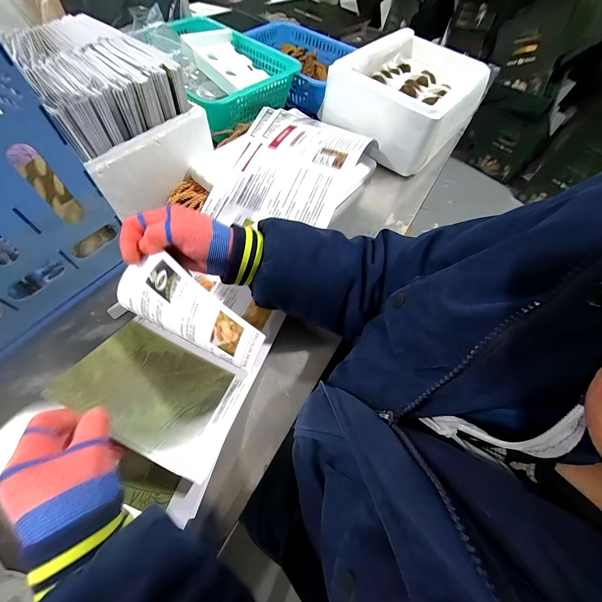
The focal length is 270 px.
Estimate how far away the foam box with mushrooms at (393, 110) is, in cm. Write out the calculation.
Endpoints: (335, 61), (462, 134)
True size ≈ 31.9 cm
Size in pixels = √((462 − 335)² + (134 − 61)²) = 146 px
Depth = focal length × true size / size in pixels = 270 × 31.9 / 146 = 59.0 cm
